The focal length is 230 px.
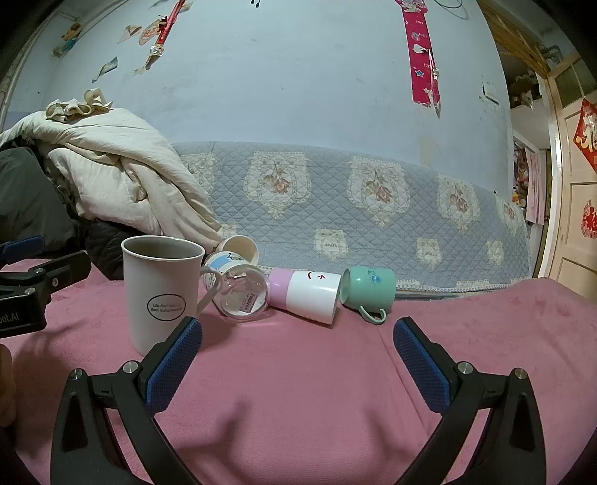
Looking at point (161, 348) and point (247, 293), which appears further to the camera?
point (247, 293)

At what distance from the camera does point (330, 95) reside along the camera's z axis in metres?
0.644

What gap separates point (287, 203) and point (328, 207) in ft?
0.375

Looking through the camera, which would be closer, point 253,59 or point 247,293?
point 247,293

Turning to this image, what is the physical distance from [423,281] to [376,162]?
36.3 cm

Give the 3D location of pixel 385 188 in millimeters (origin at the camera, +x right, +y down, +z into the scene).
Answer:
(248, -180, 604)

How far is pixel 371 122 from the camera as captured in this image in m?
0.653

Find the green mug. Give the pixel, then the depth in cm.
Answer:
(369, 291), 39.3 cm

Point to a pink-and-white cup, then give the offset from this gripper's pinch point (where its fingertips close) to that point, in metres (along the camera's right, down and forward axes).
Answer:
(306, 295), offset (0.011, 0.025, 0.192)

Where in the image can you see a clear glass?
[243, 297]

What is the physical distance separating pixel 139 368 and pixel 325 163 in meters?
0.642

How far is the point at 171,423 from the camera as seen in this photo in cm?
11.8

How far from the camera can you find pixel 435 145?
0.647 metres

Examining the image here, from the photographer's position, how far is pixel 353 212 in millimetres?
605

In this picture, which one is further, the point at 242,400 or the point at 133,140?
the point at 133,140

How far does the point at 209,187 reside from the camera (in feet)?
2.068

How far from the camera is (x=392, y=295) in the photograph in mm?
391

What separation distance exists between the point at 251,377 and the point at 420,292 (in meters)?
0.485

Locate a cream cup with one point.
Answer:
(241, 250)

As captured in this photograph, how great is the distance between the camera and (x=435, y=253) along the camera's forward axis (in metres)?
0.579

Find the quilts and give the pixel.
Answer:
(123, 179)

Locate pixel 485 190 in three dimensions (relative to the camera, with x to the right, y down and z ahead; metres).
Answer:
(0.672, -0.218, 0.597)
